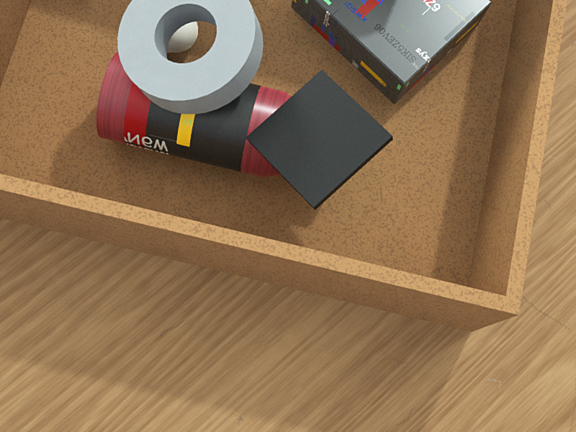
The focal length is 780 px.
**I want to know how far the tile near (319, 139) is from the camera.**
39.1 cm

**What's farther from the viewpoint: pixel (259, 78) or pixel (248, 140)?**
pixel (259, 78)

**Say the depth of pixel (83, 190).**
43.7 cm

